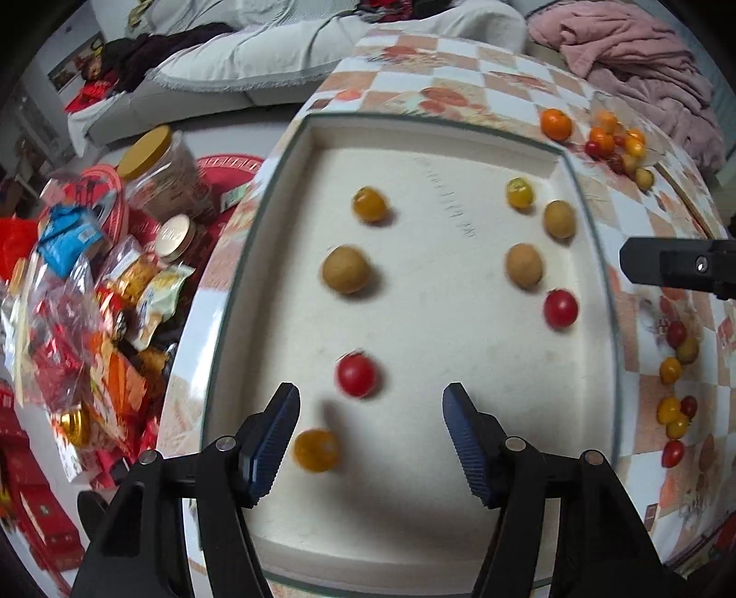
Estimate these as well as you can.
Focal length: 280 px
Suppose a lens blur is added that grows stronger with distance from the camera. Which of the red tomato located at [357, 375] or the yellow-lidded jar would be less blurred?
The red tomato
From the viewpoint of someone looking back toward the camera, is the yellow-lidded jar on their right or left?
Right
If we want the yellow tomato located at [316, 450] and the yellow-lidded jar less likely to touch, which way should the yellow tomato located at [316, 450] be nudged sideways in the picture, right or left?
Right
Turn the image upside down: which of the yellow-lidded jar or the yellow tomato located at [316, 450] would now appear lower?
The yellow-lidded jar
